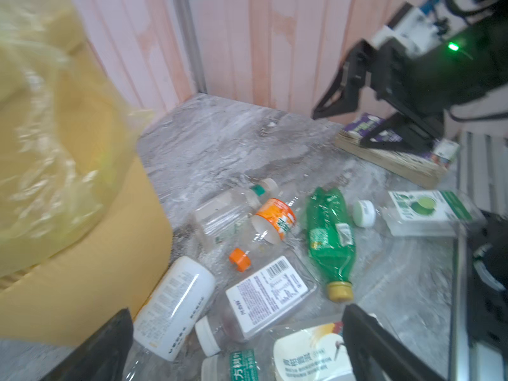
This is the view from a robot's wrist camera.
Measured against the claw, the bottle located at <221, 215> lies left.
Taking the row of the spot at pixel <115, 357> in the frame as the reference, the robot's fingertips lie above it.
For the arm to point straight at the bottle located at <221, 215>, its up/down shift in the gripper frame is 8.4 centimeters down.
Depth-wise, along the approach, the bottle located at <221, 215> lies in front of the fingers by 21.4 centimeters.
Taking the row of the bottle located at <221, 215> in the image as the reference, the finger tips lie below it.
